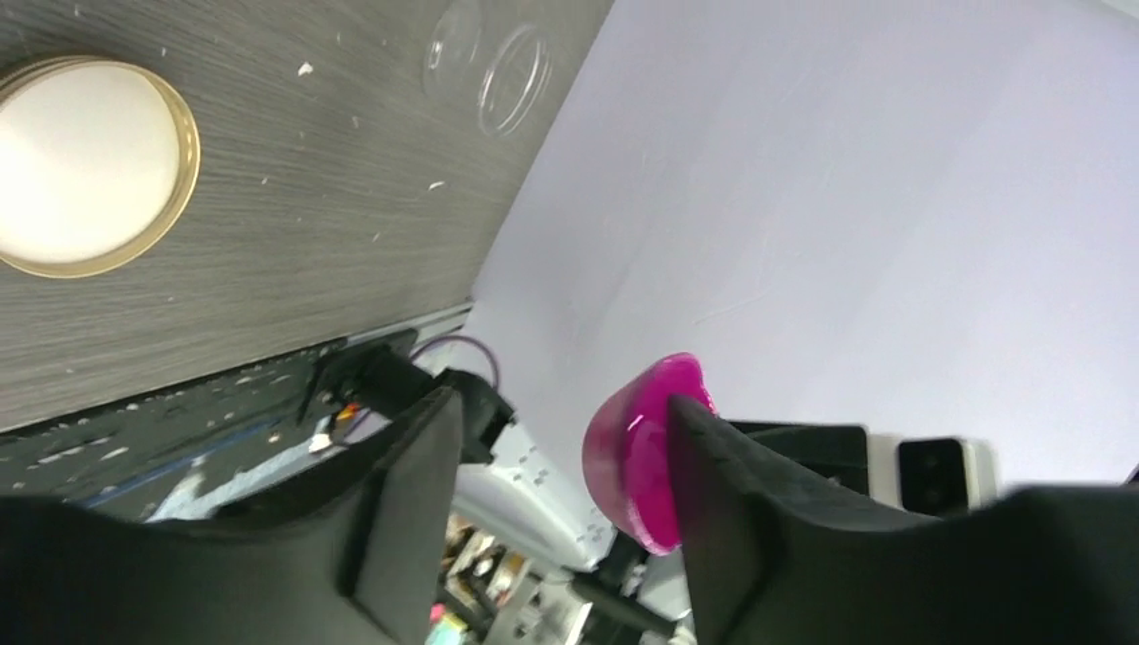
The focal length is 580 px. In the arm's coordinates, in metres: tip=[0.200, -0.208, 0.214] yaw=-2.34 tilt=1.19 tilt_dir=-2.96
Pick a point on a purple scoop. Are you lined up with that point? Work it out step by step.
Purple scoop: pixel (630, 489)
Spot straight below the gripper: left of the picture
Gap right in the picture: about -0.013 m, after correcting for the viewing angle (in raw pixels, the point is right of the landing spot)
Gap up in the picture: about -0.003 m
Picture right, in the arm's axes = (cos(yaw), sin(yaw)) = (cos(-2.34), sin(-2.34)) = (-0.696, -0.718)
Picture up, in the arm's axes = (-sin(yaw), cos(yaw)) = (0.718, -0.696)
Move = gap right * picture right + gap up * picture up = -0.013 * (-0.696, -0.718) + (-0.003) * (0.718, -0.696) = (0.007, 0.011) m
Target = tip + move = (0.200, -0.208) + (0.007, 0.011) = (0.207, -0.197) m
Length of the move = sqrt(0.007^2 + 0.011^2) = 0.013 m
Lined up (within 0.02 m)? 0.013 < 0.02, so yes
